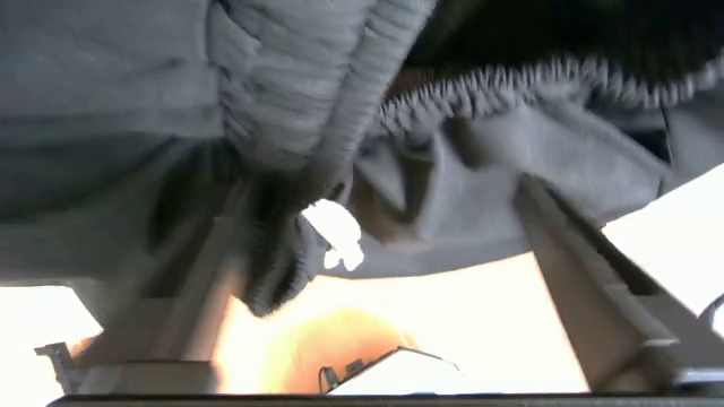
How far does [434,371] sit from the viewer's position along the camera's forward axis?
3.149ft

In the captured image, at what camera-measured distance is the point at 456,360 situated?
98.6 cm
